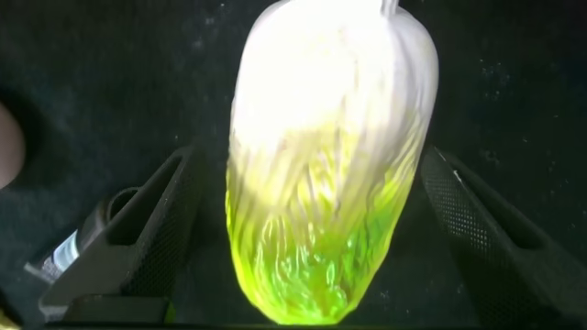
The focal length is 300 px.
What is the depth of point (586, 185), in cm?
16.8
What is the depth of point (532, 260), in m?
0.074
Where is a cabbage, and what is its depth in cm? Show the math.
Pixel: (331, 183)
Edge pixels: (229, 141), (414, 176)
Size in the image = sqrt((414 - 229)^2 + (176 - 141)^2) = 188 px
True size ≈ 7.5 cm
Distance = focal length * true size / size in the image = 300 * 7.5 / 188 = 12.0 cm
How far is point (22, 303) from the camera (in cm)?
23.9
